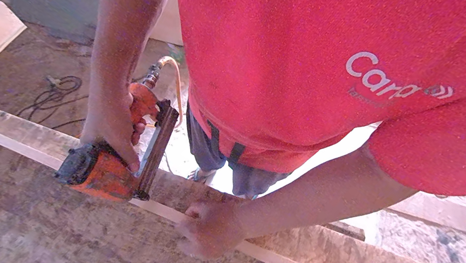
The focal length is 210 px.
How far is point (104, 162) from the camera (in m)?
0.362
